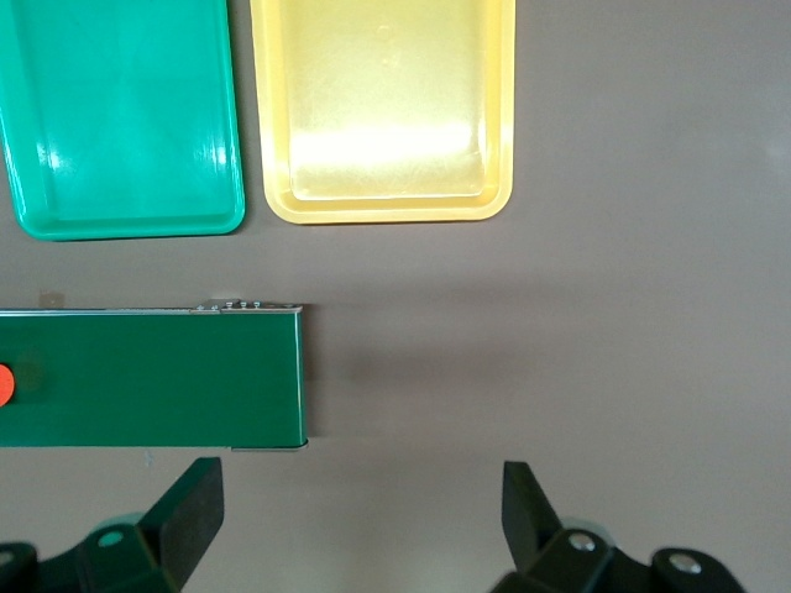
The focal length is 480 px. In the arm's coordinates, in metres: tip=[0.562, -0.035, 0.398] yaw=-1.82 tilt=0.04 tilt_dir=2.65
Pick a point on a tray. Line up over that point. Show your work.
Tray: at (386, 95)
Going straight down, the gripper lands at: (389, 296)
Gap right in the image ~ 0.001 m
Gap up in the image ~ 0.220 m
Image right, in the arm's axes = (cos(yaw), sin(yaw)) = (cos(-1.82), sin(-1.82)) = (-0.247, -0.969)
Image up, in the arm's axes = (-sin(yaw), cos(yaw)) = (0.969, -0.247)
Move = gap right * image right + gap up * image up = 0.001 * (-0.247, -0.969) + 0.220 * (0.969, -0.247) = (0.213, -0.055) m
New position = tip + move = (0.562, -0.035) + (0.213, -0.055) = (0.775, -0.090) m
Distance to move = sqrt(0.213**2 + (-0.055)**2) = 0.220 m
Already lined up (within 0.02 m)? 0.220 >= 0.02, so no
